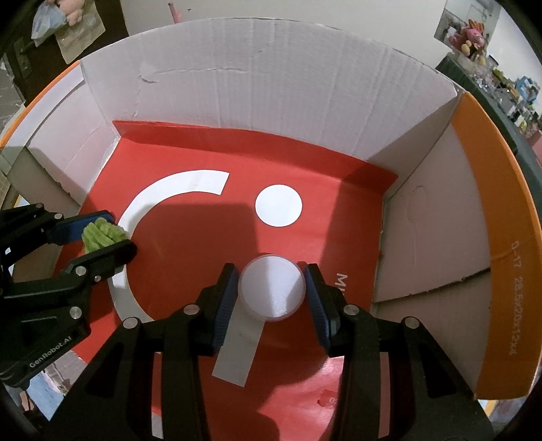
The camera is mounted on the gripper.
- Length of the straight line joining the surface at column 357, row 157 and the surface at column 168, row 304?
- Approximately 16.0 cm.
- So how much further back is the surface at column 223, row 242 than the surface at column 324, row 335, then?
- Approximately 6.6 cm.
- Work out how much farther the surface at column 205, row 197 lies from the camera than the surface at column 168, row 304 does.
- Approximately 2.6 cm.
